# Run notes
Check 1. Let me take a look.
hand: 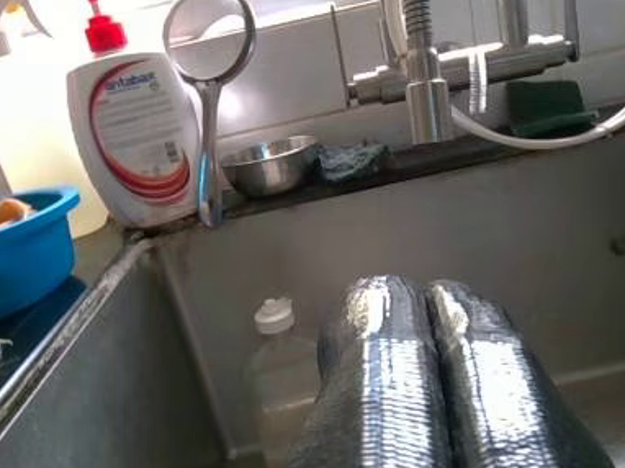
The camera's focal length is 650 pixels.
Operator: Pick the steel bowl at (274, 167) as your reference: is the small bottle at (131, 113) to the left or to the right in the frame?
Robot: Left.
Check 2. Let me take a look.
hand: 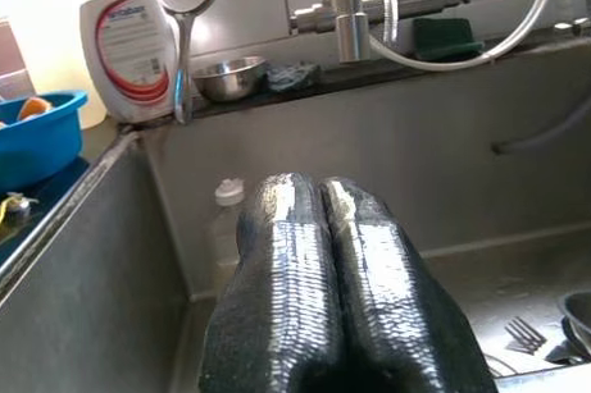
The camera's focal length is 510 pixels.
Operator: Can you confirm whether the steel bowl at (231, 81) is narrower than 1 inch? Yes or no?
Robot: No.
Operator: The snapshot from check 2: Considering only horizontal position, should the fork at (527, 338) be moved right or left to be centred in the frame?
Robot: Left.
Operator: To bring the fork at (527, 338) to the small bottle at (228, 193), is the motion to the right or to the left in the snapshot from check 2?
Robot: Left.
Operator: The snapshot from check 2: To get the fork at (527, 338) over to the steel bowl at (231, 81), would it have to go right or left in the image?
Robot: Left.
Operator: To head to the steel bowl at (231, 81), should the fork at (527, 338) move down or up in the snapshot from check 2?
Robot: Up.
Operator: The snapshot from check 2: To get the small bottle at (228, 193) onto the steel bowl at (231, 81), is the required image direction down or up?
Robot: Up.
